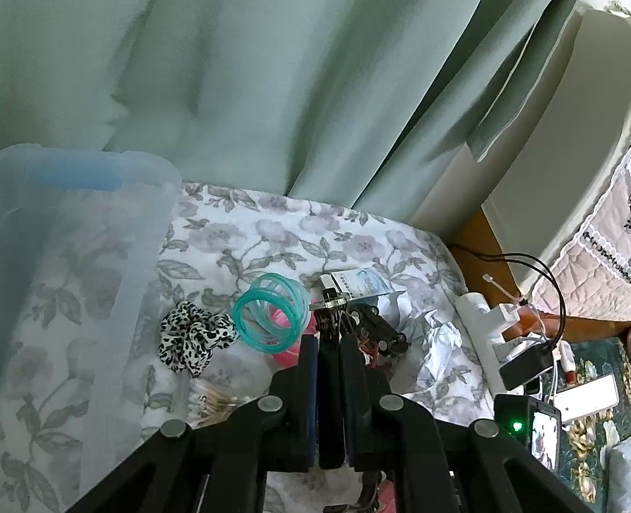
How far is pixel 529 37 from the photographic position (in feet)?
0.823

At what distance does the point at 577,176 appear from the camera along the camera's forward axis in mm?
299

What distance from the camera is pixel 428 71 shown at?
0.987 feet

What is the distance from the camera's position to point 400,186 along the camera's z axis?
1.550 ft

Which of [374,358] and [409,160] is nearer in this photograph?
[374,358]

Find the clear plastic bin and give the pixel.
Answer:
(72, 164)

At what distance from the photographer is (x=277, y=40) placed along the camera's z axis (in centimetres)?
28.4

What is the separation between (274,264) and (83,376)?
261mm

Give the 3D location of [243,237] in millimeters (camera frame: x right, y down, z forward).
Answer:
(-95, -25, 404)

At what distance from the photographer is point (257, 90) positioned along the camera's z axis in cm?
32.9

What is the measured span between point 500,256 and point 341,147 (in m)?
0.287

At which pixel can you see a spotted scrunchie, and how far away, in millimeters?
(197, 332), 246 millimeters

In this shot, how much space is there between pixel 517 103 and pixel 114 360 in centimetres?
45.6

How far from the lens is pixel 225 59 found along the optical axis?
28.3 cm

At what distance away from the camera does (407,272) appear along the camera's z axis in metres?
0.463

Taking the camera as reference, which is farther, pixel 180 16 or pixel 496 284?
pixel 496 284

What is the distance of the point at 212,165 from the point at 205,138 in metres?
0.048

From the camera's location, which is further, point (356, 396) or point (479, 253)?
point (479, 253)

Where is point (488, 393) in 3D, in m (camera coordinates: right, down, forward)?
(0.238, 0.187, 0.348)
